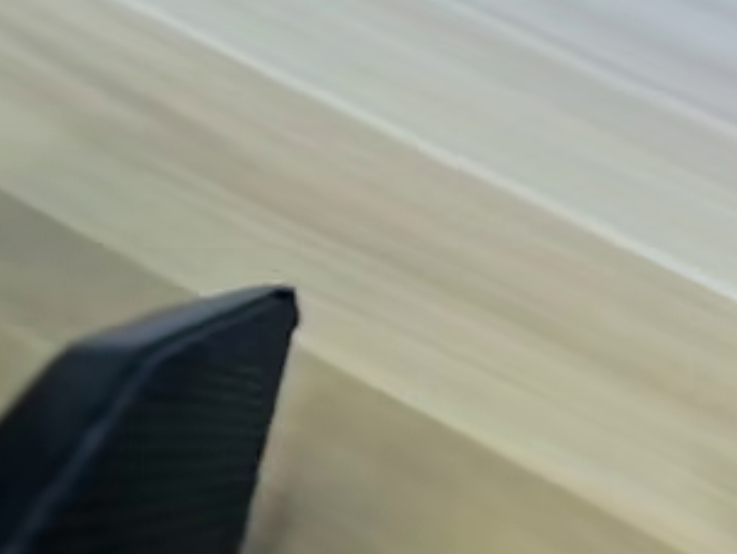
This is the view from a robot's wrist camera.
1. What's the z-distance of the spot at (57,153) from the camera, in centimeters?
17.4 centimeters
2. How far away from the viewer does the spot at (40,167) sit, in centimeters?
16.8 centimeters
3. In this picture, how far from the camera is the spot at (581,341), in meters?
0.156 meters
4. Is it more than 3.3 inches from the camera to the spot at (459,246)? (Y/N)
Y
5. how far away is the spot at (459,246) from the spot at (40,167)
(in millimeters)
92 millimeters
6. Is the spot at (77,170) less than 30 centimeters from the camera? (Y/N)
Y
